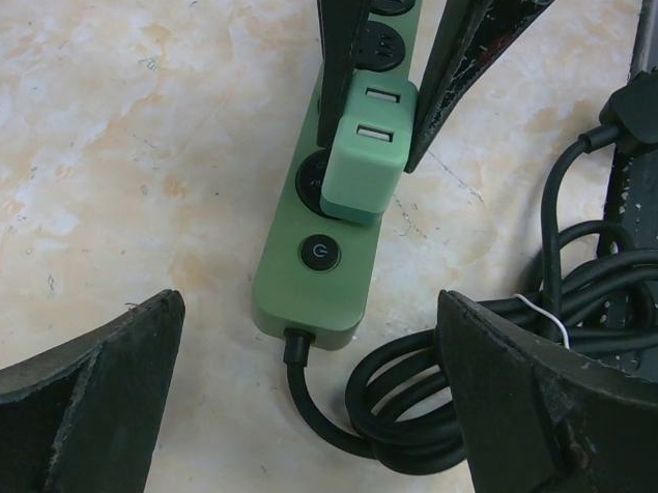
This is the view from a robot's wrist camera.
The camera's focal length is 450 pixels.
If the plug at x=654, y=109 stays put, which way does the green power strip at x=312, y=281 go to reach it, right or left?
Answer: Right.
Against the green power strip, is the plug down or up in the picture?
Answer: Up.
